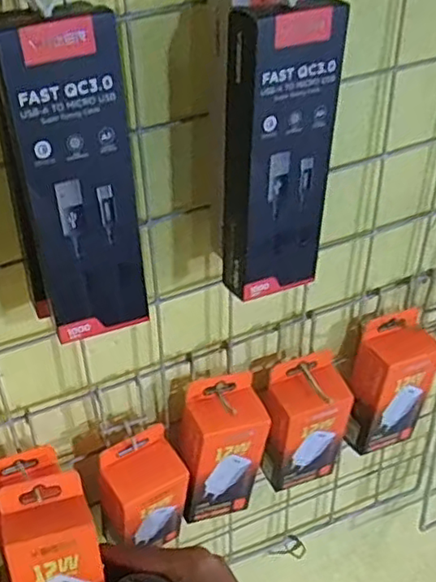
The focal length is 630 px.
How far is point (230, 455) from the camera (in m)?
0.47
